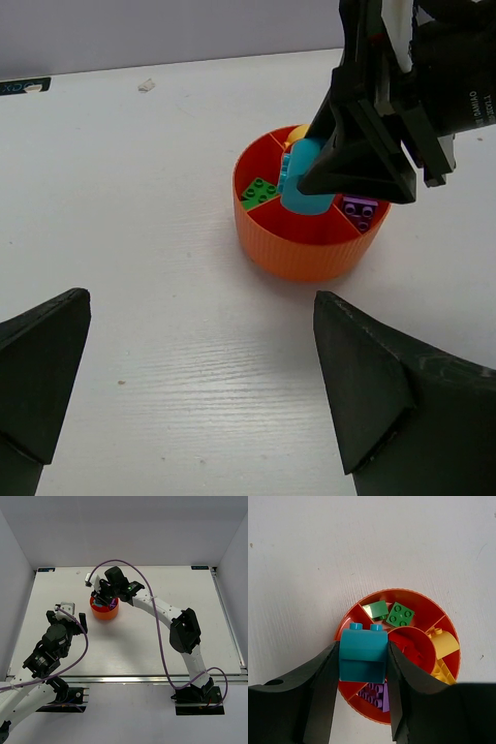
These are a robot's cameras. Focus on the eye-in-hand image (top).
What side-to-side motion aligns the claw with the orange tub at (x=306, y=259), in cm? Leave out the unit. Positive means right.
8.8
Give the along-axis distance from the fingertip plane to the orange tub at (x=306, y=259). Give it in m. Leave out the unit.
0.147
